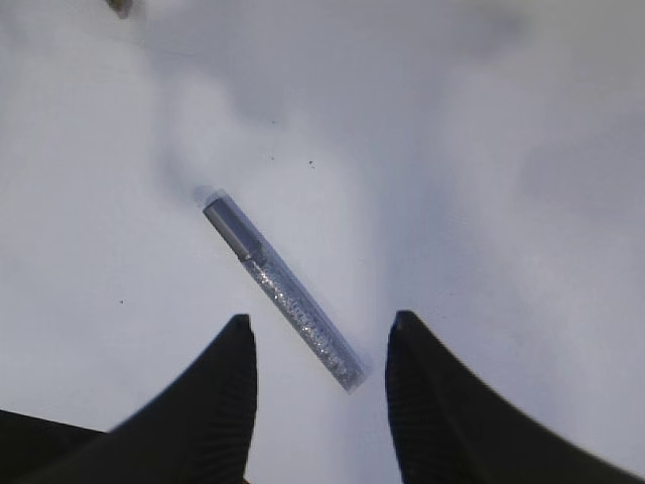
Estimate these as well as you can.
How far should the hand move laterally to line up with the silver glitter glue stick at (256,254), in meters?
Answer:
left: 0.030 metres
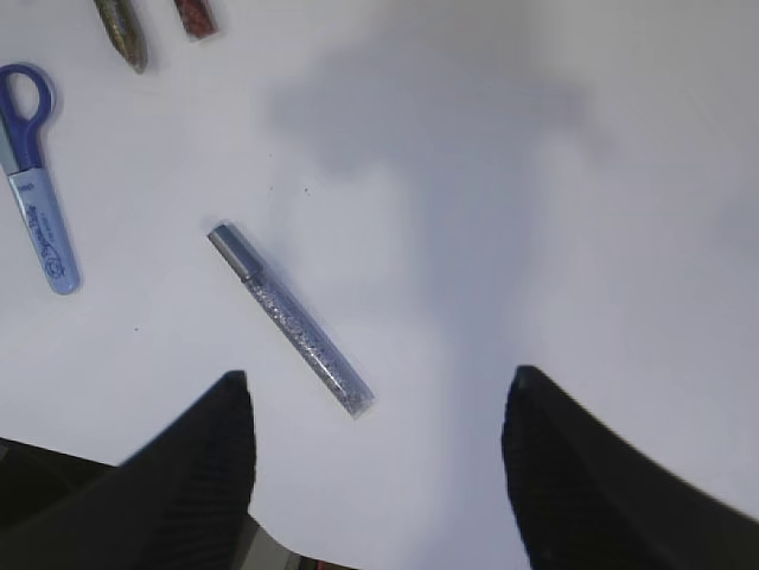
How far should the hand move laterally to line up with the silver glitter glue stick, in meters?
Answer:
left: 0.052 metres
